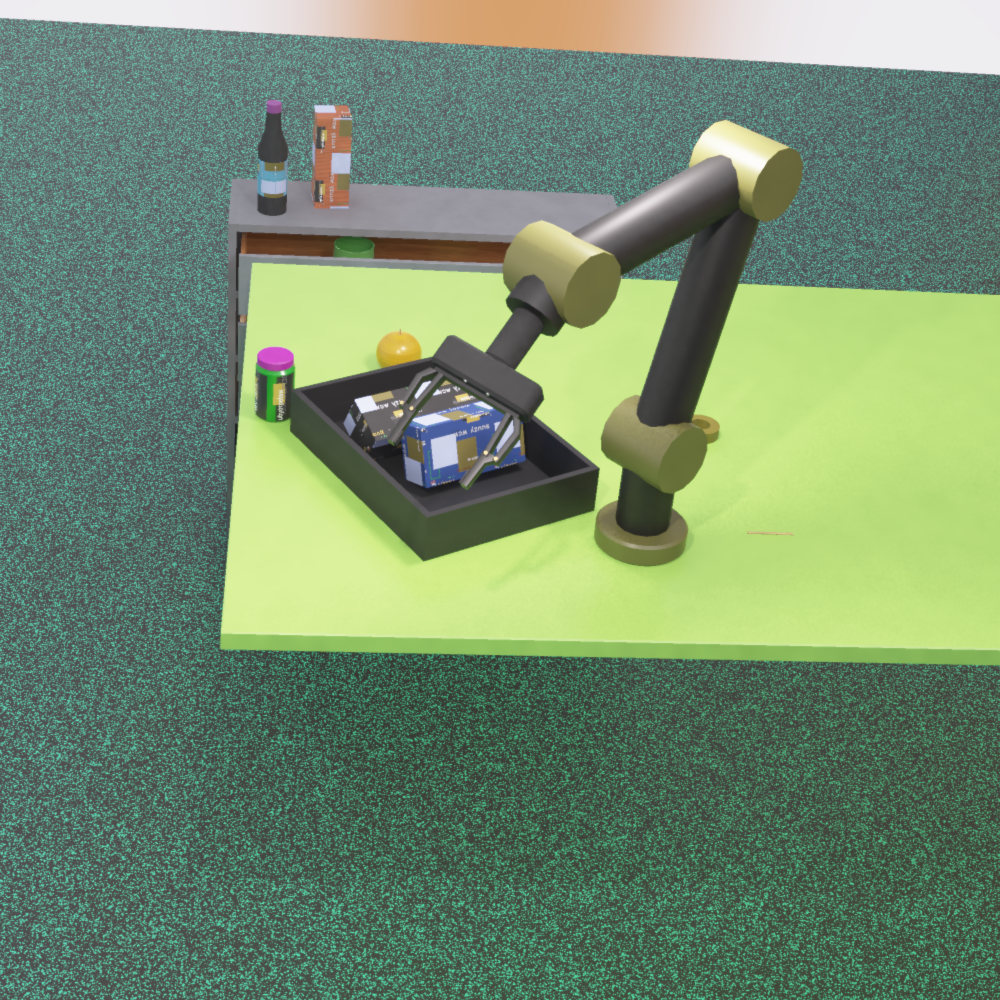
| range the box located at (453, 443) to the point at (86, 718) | 4.0 ft |
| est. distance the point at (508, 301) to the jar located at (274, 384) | 2.1 ft |
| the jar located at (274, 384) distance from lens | 9.4 ft |
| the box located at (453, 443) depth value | 9.0 ft |
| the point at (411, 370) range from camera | 9.7 ft |
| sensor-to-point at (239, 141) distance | 20.0 ft |
